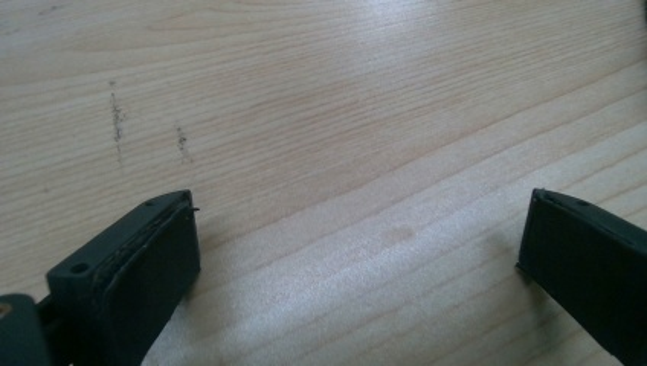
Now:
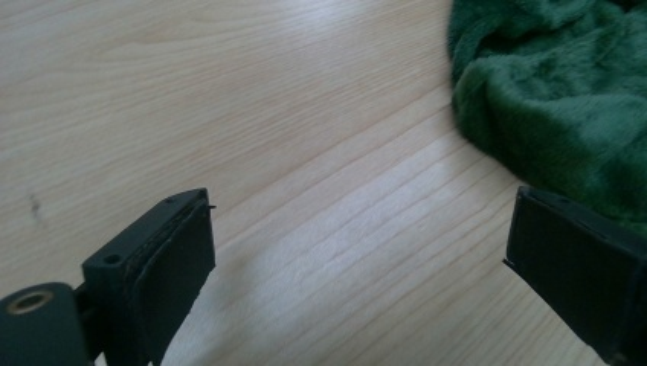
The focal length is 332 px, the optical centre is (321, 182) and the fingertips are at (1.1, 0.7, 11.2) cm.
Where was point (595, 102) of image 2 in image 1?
out of view
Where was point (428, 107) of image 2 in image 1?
[626, 84]
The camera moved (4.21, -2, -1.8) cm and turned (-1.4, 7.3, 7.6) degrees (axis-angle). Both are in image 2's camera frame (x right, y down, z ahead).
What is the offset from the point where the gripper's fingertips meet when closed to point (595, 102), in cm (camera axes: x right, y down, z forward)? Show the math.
Match in image 1: out of view, so can't triangulate
Depth: about 12.2 cm
Right of the camera = (x - centre x) * depth / focal length = (595 - 321) * 12.2 / 332 = 10.1 cm
Down from the camera = (y - centre y) * depth / focal length = (102 - 182) * 12.2 / 332 = -2.9 cm
Offset = (right, down, depth) - fingertips = (10.1, -2.9, 12.2) - (1.1, 0.7, 11.2) = (9.0, -3.6, 1.0) cm
Is that point where the fingertips would close? no
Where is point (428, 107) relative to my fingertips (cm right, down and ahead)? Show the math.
Match in image 1: (626, 84)
Lens distortion: small
With the camera's turn undone = (626, 84) rotated by (1.4, -7.3, -7.6) degrees = (544, 52)
Parallax in x = 544 - 428 = 116 px
Pixels from centre = 544 - 321 = 223 px
Depth = (focal length * move right - pixels from centre * move ahead) / parallax = (332 * 4.21 - 223 * (-1.8)) / 116 = (1397.72 - (-401.4)) / 116 = 1799.12 / 116 = 15.5 cm
Right of the camera = (x - centre x) * depth / focal length = (428 - 321) * 15.5 / 332 = 5.0 cm
Down from the camera = (y - centre y) * depth / focal length = (107 - 182) * 15.5 / 332 = -3.5 cm
Offset = (right, down, depth) - fingertips = (5.0, -3.5, 15.5) - (1.1, 0.7, 11.2) = (3.9, -4.2, 4.3) cm
Is that point where the fingertips would close? no
